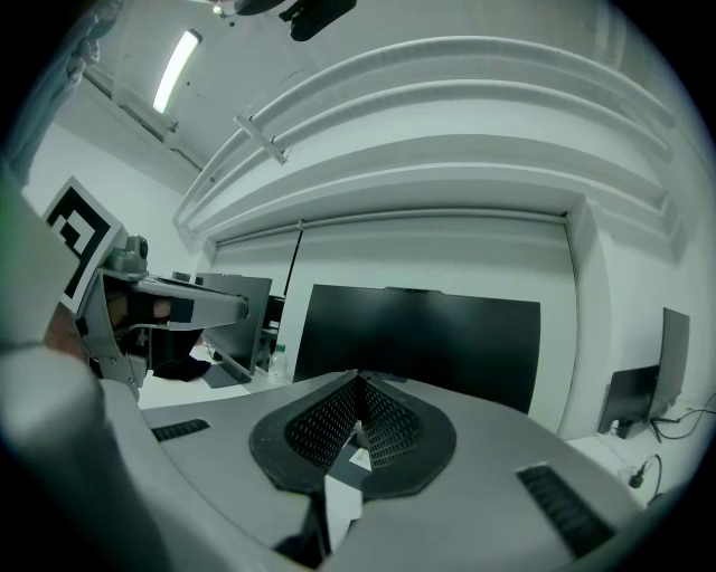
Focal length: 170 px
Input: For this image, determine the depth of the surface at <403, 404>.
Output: 6.8cm
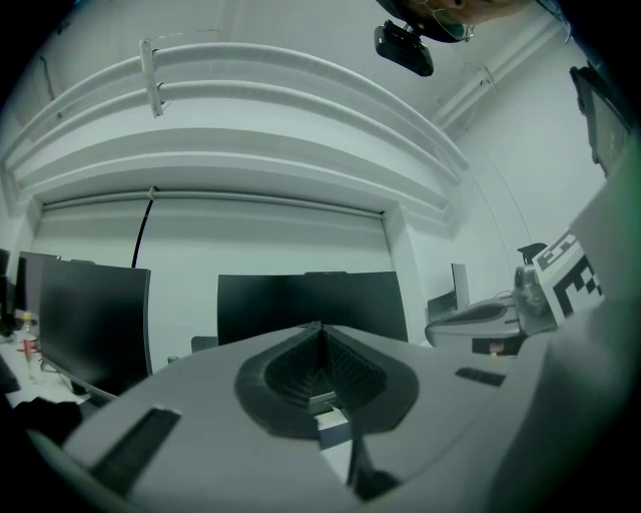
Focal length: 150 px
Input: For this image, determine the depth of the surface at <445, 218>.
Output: 158.6cm
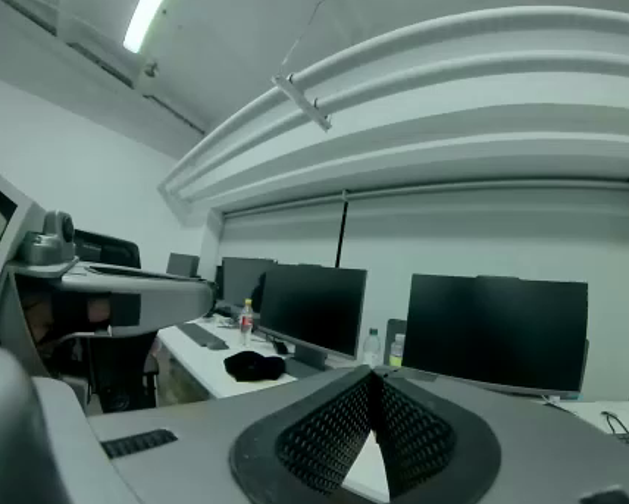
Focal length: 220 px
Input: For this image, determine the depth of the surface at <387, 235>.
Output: 125.4cm
